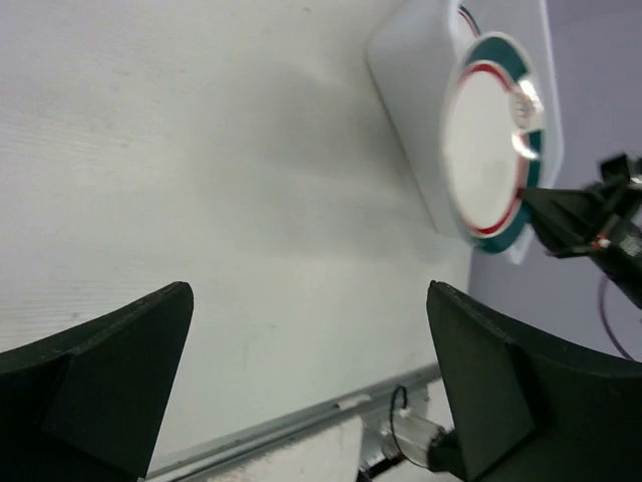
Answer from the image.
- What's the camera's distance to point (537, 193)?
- Around 44 centimetres.
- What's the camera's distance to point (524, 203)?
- Around 45 centimetres.
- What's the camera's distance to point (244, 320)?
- Around 43 centimetres.
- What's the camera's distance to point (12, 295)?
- Around 28 centimetres.
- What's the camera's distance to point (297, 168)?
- Around 46 centimetres.
